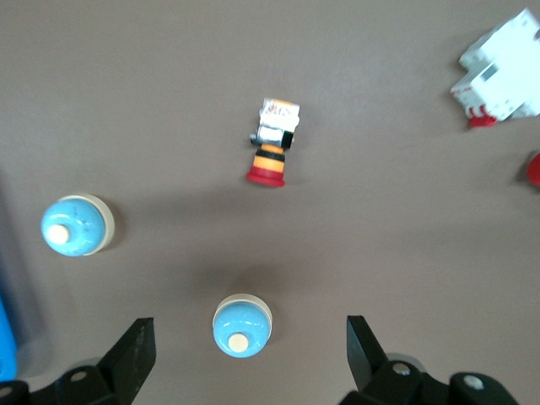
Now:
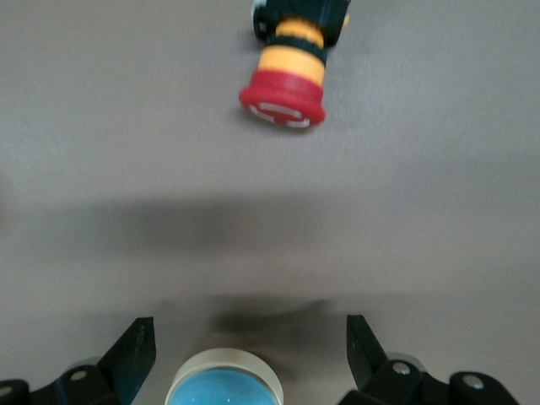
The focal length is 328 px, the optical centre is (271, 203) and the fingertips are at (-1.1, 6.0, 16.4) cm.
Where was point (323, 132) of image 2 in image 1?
[286, 186]
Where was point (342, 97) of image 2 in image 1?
[294, 169]
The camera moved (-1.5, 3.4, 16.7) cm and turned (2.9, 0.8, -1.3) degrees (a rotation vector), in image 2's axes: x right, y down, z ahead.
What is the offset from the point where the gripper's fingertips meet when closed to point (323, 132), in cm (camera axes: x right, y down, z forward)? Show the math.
In image 1: (286, 186)
Lens distortion: small
Corrected for the turn = (286, 186) rotated by (-2.9, -0.8, 1.3) degrees = (282, 203)
Shift in y = 203 - 132 = 71 px
Pixels from centre = 203 - 203 = 0 px
Depth = (focal length * move down - pixels from centre * move ahead) / shift = (328 * 3.4 - 0 * 16.7) / 71 = (1115.2 - 0) / 71 = 1115.2 / 71 = 15.7 cm
Right of the camera = (x - centre x) * depth / focal length = (323 - 271) * 15.7 / 328 = 2.5 cm
Down from the camera = (y - centre y) * depth / focal length = (132 - 203) * 15.7 / 328 = -3.4 cm
From the fingertips = (right, down, depth) - fingertips = (2.5, -3.4, 15.7) - (-1.1, 6.0, 16.4) = (3.6, -9.4, -0.7) cm
Between the fingers? no
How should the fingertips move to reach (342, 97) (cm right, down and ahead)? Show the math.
In image 1: (294, 169)
Lens distortion: small
Corrected for the turn = (294, 169) rotated by (-2.9, -0.8, 1.3) degrees = (290, 186)
Shift in y = 186 - 97 = 89 px
Pixels from centre = 186 - 203 = -17 px
Depth = (focal length * move down - pixels from centre * move ahead) / shift = (328 * 3.4 - (-17) * 16.7) / 89 = (1115.2 - (-283.9)) / 89 = 1399.1 / 89 = 15.7 cm
Right of the camera = (x - centre x) * depth / focal length = (342 - 271) * 15.7 / 328 = 3.4 cm
Down from the camera = (y - centre y) * depth / focal length = (97 - 203) * 15.7 / 328 = -5.1 cm
From the fingertips = (right, down, depth) - fingertips = (3.4, -5.1, 15.7) - (-1.1, 6.0, 16.4) = (4.5, -11.1, -0.7) cm
Between the fingers? no
